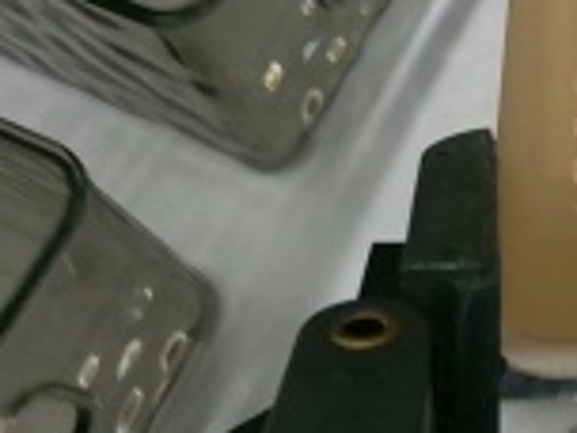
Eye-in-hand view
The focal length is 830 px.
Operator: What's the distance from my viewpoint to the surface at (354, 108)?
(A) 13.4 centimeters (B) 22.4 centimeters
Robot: B
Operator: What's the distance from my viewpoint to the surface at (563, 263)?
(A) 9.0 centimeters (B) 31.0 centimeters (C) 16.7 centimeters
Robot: A
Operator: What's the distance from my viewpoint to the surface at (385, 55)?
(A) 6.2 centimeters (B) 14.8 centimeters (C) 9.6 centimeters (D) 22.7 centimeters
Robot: D
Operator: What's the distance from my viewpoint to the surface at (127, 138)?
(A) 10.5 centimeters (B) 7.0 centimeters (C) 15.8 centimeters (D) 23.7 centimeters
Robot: D
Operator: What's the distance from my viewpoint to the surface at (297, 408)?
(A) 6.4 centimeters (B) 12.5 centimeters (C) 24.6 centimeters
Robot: A
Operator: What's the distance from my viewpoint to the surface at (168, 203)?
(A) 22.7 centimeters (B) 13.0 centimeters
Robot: A
